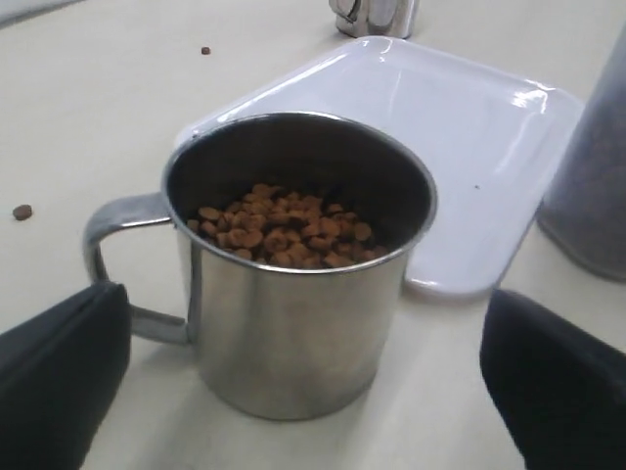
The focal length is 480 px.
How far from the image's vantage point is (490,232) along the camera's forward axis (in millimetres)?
246

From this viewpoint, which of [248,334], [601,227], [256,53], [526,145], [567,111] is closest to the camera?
[248,334]

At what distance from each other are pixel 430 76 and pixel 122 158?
246mm

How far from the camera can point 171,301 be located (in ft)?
0.67

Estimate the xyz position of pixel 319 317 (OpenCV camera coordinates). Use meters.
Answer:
(0.002, 0.029, 0.134)

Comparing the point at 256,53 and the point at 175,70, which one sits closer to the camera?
the point at 175,70

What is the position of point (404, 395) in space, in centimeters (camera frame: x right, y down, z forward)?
(3.4, 6.6, 17.7)

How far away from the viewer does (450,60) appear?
0.40m

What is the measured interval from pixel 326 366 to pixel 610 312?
0.14 metres

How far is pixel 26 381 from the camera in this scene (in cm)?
7.9

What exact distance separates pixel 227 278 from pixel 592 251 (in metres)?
0.18

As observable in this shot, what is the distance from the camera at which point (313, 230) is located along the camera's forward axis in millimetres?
168

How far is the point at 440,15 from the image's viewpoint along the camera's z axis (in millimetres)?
514

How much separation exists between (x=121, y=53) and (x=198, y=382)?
0.992 feet

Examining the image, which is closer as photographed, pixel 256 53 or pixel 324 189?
pixel 324 189

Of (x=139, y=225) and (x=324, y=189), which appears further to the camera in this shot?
(x=324, y=189)

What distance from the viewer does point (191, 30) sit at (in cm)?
43.0

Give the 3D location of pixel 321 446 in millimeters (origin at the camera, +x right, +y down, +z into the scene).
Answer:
(3, 77, 160)

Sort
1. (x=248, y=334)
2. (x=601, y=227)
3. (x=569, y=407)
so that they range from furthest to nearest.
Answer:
(x=601, y=227), (x=248, y=334), (x=569, y=407)

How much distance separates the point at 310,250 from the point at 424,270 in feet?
0.27

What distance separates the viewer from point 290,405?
16.0 cm

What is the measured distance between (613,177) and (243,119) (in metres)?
0.16

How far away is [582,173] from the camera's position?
0.23 metres
